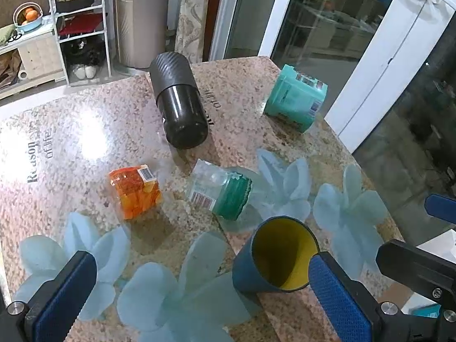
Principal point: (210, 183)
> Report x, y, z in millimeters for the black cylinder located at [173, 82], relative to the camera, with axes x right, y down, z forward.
(-52, -157, 382)
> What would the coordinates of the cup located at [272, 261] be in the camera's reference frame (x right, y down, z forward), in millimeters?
(85, 103, 308)
